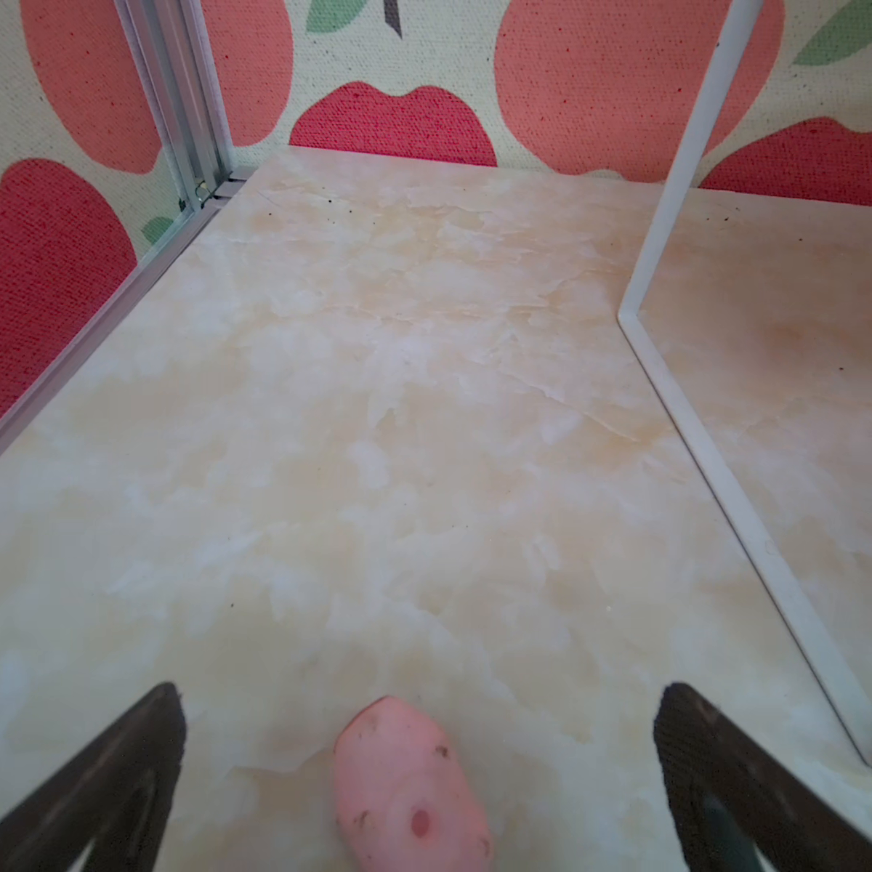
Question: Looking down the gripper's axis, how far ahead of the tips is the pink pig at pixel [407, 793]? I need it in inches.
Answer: Looks like 0.2 inches.

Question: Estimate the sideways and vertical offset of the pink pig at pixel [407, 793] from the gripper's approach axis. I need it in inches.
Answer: The gripper should go 0.2 inches to the left and 1.6 inches down.

